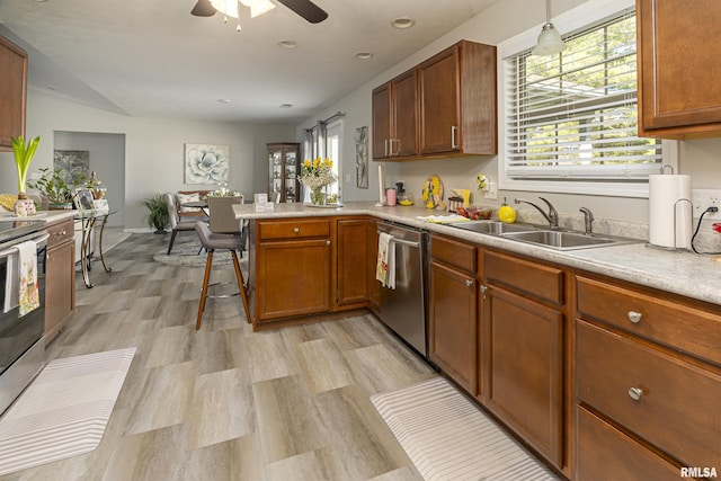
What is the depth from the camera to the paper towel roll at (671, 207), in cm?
145.6
